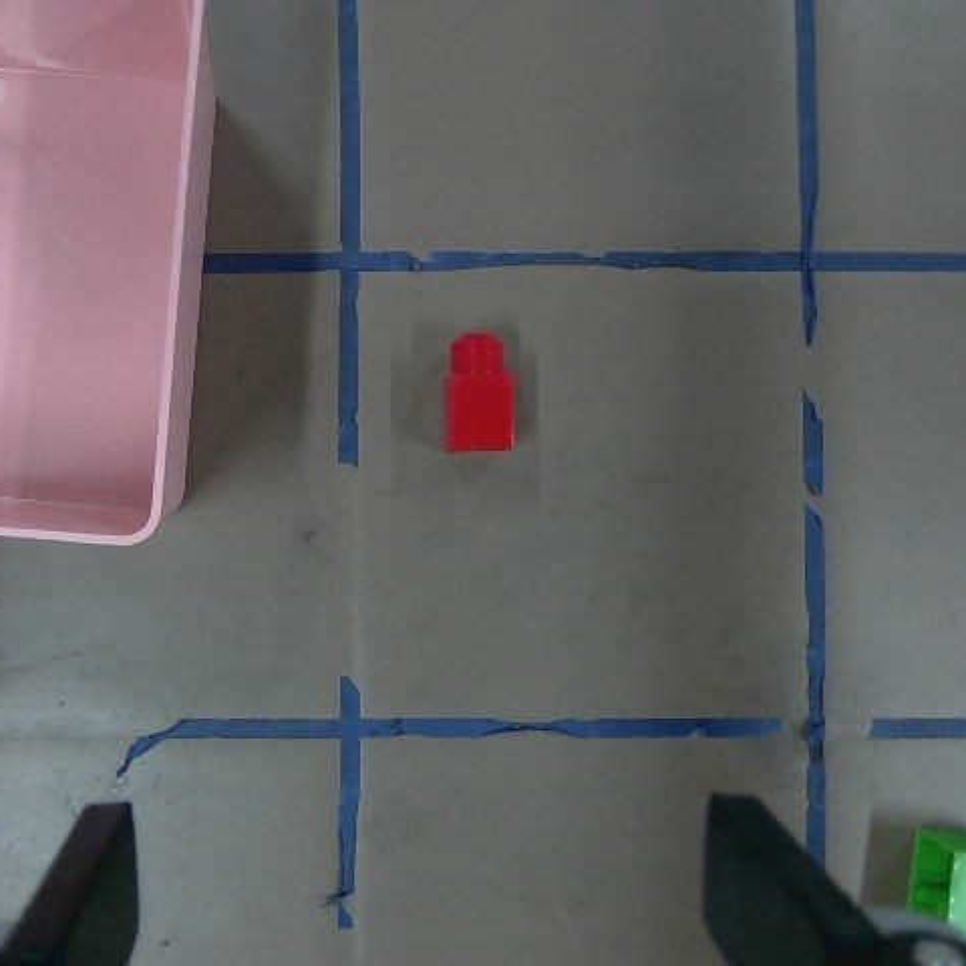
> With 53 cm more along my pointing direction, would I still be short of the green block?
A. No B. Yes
A. No
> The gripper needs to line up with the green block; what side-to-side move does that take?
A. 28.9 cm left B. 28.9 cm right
B. 28.9 cm right
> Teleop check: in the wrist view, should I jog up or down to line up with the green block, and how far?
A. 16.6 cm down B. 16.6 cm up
A. 16.6 cm down
